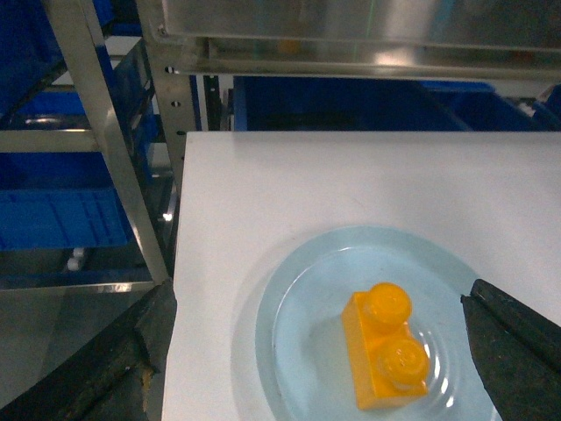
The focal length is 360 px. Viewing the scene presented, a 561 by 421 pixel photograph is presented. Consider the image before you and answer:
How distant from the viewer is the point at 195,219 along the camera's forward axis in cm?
31.1

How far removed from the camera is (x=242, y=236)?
0.992 feet

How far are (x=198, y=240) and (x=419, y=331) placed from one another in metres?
0.186

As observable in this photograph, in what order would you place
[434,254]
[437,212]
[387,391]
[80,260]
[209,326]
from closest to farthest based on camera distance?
[387,391]
[209,326]
[434,254]
[437,212]
[80,260]

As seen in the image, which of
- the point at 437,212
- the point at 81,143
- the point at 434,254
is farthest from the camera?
the point at 81,143

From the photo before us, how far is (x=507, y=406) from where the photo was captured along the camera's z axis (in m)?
0.087

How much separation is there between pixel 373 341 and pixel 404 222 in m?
0.158

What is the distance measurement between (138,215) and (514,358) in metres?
0.611

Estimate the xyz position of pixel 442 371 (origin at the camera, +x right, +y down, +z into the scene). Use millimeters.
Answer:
(105, 103, 237)

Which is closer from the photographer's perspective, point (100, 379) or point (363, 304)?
point (100, 379)

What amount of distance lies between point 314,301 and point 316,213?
0.091m

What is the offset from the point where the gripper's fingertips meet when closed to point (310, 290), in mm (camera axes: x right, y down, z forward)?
(9, 32, 168)

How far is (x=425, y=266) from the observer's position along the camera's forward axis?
290 millimetres

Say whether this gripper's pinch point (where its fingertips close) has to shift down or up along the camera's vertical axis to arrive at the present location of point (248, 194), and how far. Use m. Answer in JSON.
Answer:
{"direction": "up", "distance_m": 0.046}

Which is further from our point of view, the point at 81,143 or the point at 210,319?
the point at 81,143

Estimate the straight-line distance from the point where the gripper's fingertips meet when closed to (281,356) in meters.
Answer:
0.152

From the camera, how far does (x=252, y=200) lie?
33.2 cm

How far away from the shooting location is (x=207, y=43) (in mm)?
332

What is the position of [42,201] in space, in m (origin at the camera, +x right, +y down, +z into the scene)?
(-0.514, -0.036, 0.746)

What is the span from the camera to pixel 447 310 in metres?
0.268

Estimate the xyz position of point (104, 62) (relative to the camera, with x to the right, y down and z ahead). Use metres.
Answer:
(-0.215, -0.185, 0.419)

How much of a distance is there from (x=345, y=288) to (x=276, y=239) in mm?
72

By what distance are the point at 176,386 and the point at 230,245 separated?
11.4cm

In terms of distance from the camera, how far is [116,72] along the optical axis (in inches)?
18.04

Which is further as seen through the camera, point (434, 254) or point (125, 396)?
point (434, 254)

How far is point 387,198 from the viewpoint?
347 mm

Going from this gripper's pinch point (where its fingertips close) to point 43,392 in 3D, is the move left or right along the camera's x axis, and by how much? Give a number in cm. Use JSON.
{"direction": "left", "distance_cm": 5.2}
